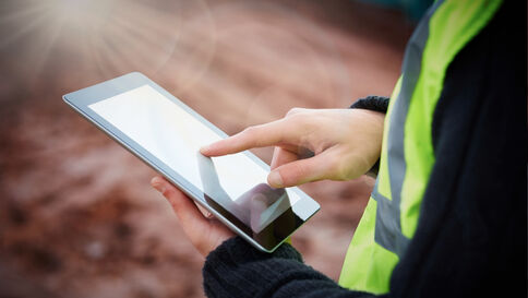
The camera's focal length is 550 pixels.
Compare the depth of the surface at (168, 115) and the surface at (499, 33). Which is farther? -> surface at (168, 115)
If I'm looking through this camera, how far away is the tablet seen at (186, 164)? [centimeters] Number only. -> 46.2
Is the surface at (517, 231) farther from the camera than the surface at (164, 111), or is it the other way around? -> surface at (164, 111)
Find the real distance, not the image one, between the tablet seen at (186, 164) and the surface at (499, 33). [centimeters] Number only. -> 26.6
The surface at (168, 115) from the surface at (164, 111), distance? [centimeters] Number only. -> 0.5
